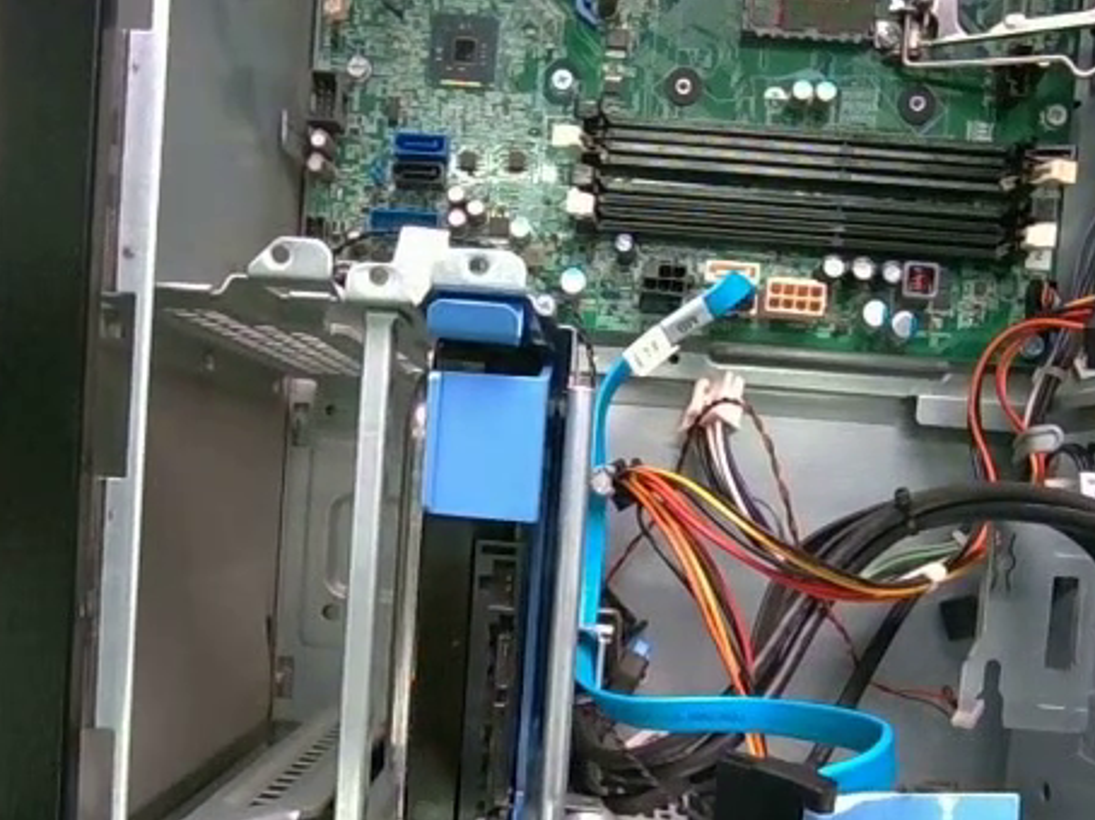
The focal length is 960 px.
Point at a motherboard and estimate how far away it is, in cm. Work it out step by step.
Location: (654, 121)
Endpoints: (311, 122), (1060, 163)
Apparent size = √((1060 - 311)² + (163 - 122)²) = 750 px
Physical size ≈ 23.0 cm
Depth = focal length · physical size / apparent size = 960 · 23.0 / 750 = 29.4 cm
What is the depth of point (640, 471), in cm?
28.3
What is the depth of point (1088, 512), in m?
0.233
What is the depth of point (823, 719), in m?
0.199
